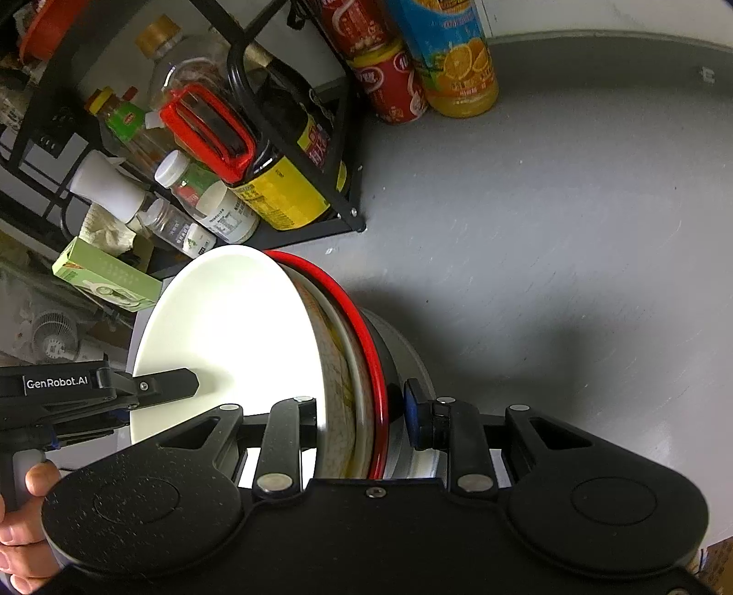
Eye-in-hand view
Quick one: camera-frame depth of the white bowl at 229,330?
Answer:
172 millimeters.
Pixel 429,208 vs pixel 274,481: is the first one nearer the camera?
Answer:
No.
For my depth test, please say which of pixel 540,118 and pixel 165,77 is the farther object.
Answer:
Pixel 540,118.
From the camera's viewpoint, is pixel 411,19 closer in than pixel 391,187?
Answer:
Yes.
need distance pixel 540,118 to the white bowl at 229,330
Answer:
328 millimeters.
